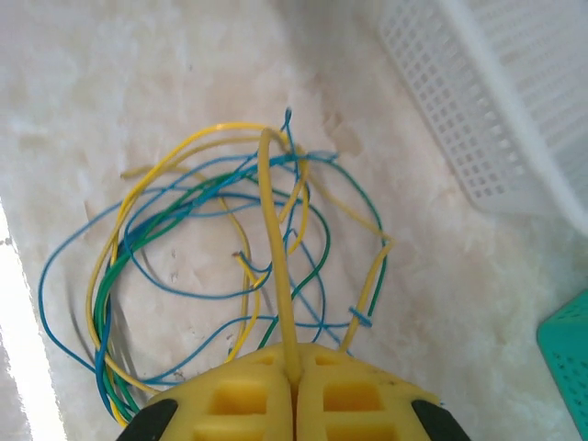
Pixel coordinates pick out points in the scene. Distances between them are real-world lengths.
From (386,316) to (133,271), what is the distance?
18.4 cm

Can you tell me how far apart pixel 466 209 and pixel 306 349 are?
11.09 inches

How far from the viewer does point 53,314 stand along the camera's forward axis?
20.9 centimetres

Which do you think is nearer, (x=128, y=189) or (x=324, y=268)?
(x=128, y=189)

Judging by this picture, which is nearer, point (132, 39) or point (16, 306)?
point (16, 306)

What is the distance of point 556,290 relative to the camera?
337mm

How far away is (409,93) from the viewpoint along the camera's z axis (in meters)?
0.323

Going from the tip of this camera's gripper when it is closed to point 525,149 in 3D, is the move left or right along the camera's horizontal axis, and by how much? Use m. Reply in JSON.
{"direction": "right", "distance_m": 0.137}

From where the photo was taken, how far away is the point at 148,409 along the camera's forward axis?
0.203 ft

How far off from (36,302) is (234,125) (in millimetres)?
167

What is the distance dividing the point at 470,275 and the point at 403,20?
0.702ft

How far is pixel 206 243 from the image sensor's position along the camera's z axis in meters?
0.244

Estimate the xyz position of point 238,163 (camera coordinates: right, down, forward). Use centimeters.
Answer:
(-4.0, -4.4, 26.1)

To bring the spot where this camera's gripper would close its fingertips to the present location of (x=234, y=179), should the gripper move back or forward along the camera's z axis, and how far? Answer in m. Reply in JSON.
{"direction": "forward", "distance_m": 0.146}

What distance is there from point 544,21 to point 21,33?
19.17 inches

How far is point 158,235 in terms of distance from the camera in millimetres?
228

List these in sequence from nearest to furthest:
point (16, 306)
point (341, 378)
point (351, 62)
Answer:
1. point (341, 378)
2. point (16, 306)
3. point (351, 62)

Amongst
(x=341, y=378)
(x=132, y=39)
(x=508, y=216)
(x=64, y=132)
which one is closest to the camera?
(x=341, y=378)

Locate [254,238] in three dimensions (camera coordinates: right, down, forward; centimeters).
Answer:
(-2.8, 1.0, 25.6)

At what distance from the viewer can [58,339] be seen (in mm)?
208

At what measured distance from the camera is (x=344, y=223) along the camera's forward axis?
0.280m

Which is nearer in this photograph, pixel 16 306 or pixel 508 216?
pixel 16 306

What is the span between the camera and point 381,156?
0.301 meters

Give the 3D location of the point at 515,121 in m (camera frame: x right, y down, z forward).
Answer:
(0.130, -0.060, 0.209)

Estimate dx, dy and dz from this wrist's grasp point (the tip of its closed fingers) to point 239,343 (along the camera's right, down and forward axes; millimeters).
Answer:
(-37, 43, 145)

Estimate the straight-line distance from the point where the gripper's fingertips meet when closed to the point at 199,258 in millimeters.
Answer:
162

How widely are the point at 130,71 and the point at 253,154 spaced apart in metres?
0.101
